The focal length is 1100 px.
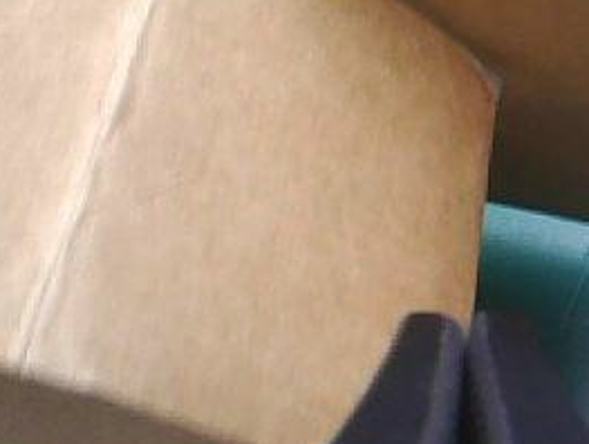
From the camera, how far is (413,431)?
0.307 ft

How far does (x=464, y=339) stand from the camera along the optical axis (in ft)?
0.366

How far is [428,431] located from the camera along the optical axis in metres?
0.094

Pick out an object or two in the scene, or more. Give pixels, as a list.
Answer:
- standing wall (75, 111)

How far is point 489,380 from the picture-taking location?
0.335ft

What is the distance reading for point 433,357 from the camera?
0.106 meters
